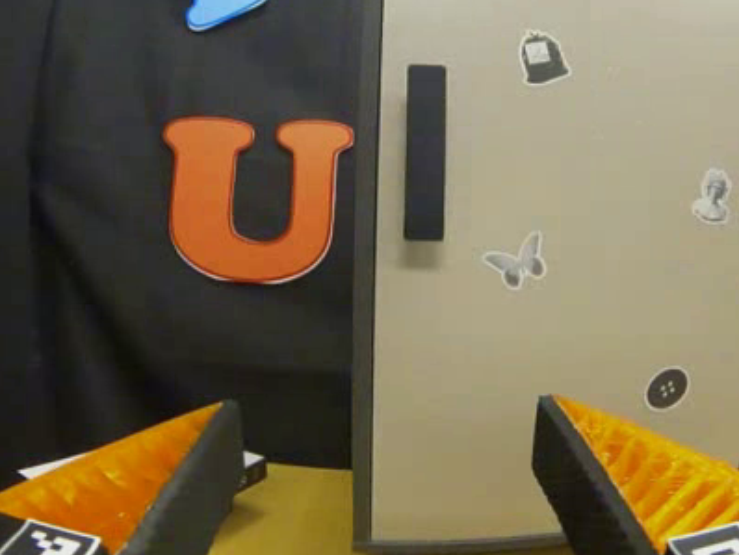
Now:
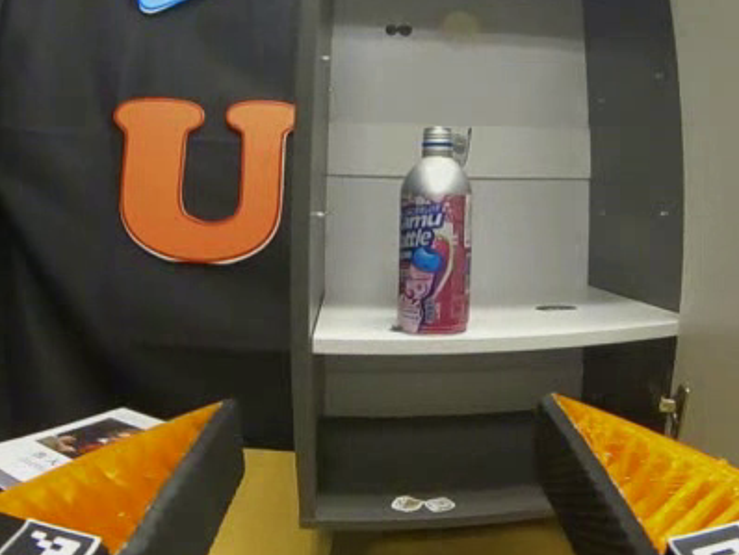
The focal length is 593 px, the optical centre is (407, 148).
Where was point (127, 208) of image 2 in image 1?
[177, 227]
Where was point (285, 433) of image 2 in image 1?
[342, 454]
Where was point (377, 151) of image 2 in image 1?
hidden
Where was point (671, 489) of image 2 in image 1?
on the gripper
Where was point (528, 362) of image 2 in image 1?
hidden
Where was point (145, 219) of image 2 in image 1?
[196, 239]
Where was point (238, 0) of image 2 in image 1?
[288, 18]
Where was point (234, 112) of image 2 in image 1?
[285, 131]
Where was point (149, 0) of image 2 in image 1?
[197, 17]
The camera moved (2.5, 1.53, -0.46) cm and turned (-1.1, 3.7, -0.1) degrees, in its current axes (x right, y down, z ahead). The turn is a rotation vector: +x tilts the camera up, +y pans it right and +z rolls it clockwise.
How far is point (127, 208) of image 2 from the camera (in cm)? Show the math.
In image 1: (177, 227)
Lens distortion: too large to triangulate
Depth by eye ≈ 85.0 cm
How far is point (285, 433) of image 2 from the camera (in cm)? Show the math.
In image 1: (342, 454)
Lens distortion: too large to triangulate
Depth by eye ≈ 81.4 cm
